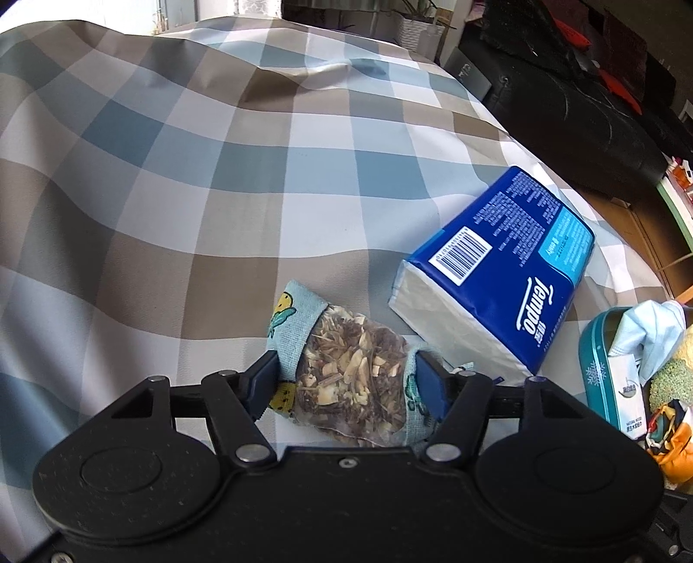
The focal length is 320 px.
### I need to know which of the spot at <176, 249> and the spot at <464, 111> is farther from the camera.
the spot at <464, 111>

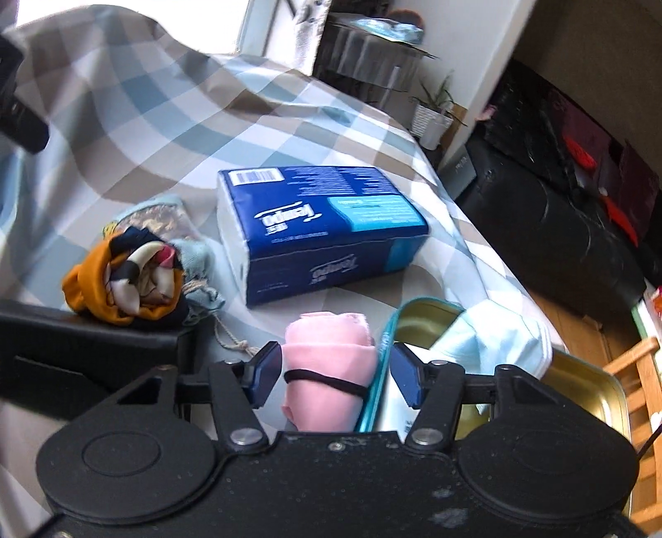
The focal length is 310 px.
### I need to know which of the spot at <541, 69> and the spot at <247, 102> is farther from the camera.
the spot at <541, 69>

